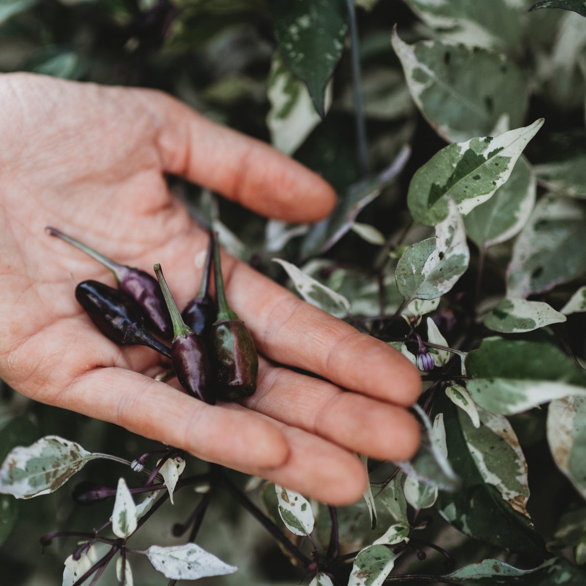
**Tell me how far it is between the pointed leaf at (466, 173) and the glossy pepper at (231, 346). Report lengths in centimeters. Say it as you would aloud.**
Nine centimetres.

**From the camera, how far is the surface at (287, 126), in centimeters? Say it as you would aloud.**
Twenty-eight centimetres.

**i need the depth for the pointed leaf at (466, 173)
Report lengths in centimeters. Say it as you would aloud.**
Twenty-one centimetres.

**If you measured from the camera, would the leaf with white speckles at (462, 87) or the glossy pepper at (231, 346) be closer?**
The glossy pepper.

